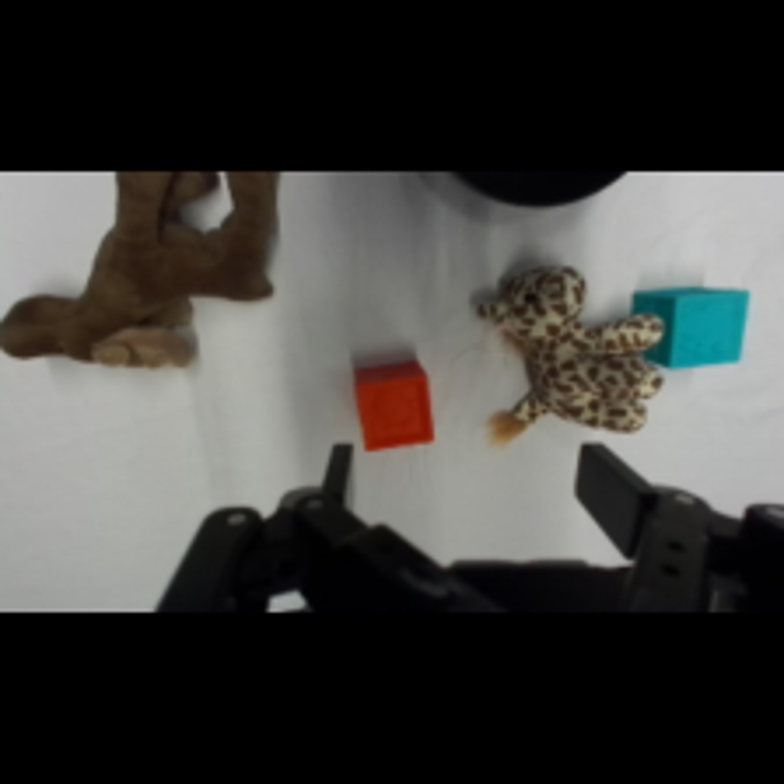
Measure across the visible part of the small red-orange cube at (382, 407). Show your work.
Real size ≈ 5.4 cm
Edges: (358, 411), (428, 401)
Apparent size = √((428 − 358)² + (411 − 401)²) = 71 px
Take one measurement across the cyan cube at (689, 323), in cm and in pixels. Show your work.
Real size ≈ 5.9 cm
Edges: (689, 288), (689, 365)
Apparent size = 365 − 288 = 77 px
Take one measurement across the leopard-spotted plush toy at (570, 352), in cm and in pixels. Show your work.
Real size ≈ 11.9 cm
Edges: (566, 269), (574, 422)
Apparent size = √((574 − 566)² + (422 − 269)²) = 153 px
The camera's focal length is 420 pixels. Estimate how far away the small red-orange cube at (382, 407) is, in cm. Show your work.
Depth = focal length × real size / apparent size = 420 × 5.4 / 71 = 31.9 cm
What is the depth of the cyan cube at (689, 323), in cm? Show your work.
Depth = focal length × real size / apparent size = 420 × 5.9 / 77 = 32.2 cm
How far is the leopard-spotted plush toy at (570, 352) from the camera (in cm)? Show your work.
Depth = focal length × real size / apparent size = 420 × 11.9 / 153 = 32.7 cm
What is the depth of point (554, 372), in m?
0.33
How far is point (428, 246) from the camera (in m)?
0.34
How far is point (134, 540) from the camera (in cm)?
40.3
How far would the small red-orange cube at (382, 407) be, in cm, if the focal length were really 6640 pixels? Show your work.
Depth = focal length × real size / apparent size = 6640 × 5.4 / 71 = 505.0 cm
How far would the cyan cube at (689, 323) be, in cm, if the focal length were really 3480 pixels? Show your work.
Depth = focal length × real size / apparent size = 3480 × 5.9 / 77 = 266.6 cm
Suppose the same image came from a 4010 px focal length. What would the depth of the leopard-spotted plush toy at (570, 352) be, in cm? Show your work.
Depth = focal length × real size / apparent size = 4010 × 11.9 / 153 = 311.9 cm
